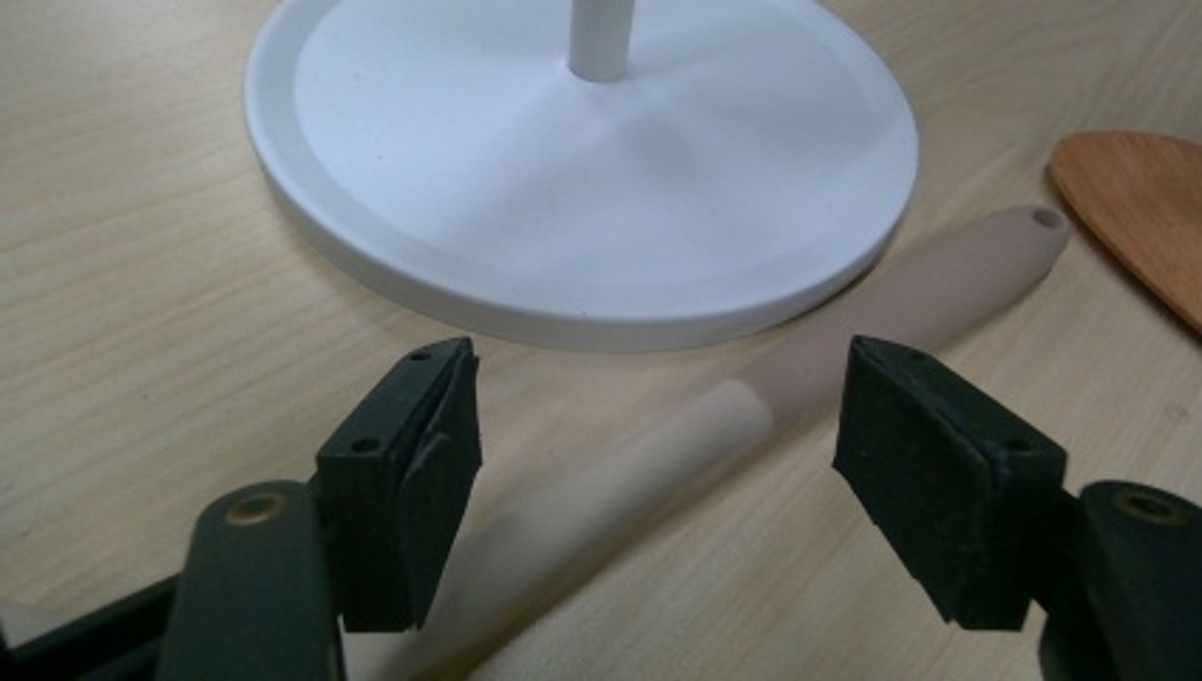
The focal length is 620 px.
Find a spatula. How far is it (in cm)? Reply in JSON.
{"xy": [1124, 174], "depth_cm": 20.0}
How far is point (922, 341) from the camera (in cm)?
15.1
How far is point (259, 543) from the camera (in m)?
0.060
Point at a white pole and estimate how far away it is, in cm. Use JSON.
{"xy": [608, 58], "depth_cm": 18.9}
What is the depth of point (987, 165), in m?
0.210
